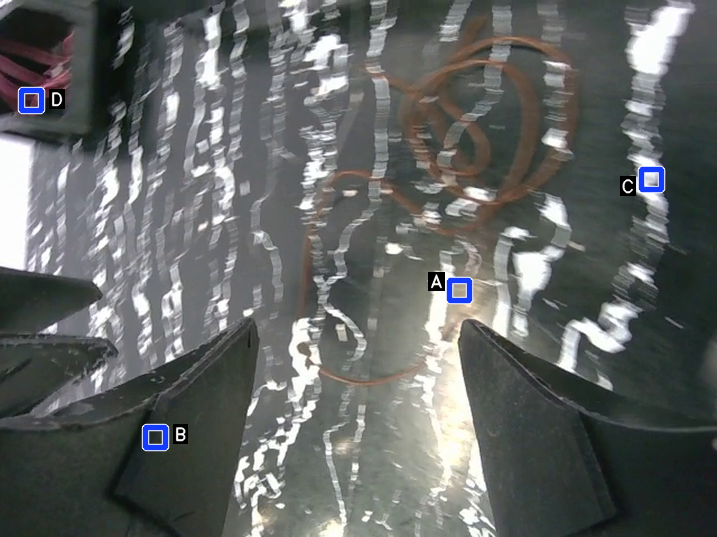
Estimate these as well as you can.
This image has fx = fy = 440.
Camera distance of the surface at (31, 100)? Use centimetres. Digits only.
52.2
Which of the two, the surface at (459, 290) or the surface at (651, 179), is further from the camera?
surface at (459, 290)
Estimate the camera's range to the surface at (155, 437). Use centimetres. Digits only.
7.5
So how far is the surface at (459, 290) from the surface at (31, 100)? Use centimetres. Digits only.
57.6
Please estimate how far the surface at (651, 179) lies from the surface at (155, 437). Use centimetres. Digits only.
20.6
